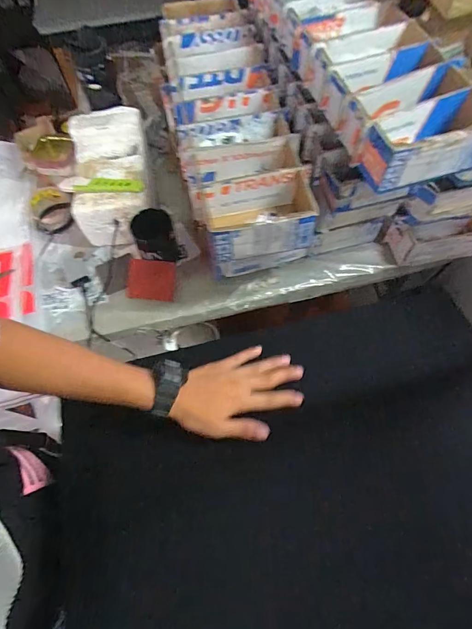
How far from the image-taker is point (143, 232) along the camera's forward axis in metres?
0.732

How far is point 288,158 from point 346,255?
0.823 ft

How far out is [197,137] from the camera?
2.002ft

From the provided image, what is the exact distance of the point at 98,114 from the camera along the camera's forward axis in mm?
761

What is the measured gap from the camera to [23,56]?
2.176 meters

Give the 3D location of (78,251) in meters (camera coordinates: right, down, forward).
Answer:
(-0.336, -0.134, 0.774)

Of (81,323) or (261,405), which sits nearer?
(261,405)

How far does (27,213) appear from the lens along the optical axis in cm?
83.1

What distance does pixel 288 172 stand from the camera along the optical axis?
541mm

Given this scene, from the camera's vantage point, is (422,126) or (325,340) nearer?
(422,126)

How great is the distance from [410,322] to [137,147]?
0.630 m

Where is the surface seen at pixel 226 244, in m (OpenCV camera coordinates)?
(-0.013, -0.100, 0.517)

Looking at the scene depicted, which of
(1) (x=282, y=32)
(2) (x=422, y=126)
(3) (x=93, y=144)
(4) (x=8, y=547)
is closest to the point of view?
(4) (x=8, y=547)

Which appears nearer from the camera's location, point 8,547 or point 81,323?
point 8,547

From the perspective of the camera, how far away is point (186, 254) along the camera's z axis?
761 millimetres

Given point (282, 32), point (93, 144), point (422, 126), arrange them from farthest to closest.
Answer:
point (93, 144)
point (282, 32)
point (422, 126)

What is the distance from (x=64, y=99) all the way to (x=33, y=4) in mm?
467

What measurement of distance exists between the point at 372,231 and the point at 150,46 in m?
0.953

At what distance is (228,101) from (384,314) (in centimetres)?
46.3

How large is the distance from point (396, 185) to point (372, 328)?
248 mm

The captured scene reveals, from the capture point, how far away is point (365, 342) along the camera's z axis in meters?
0.635

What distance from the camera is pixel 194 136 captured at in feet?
1.998

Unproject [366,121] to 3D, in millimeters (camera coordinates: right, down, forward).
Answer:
(168, -250, 468)
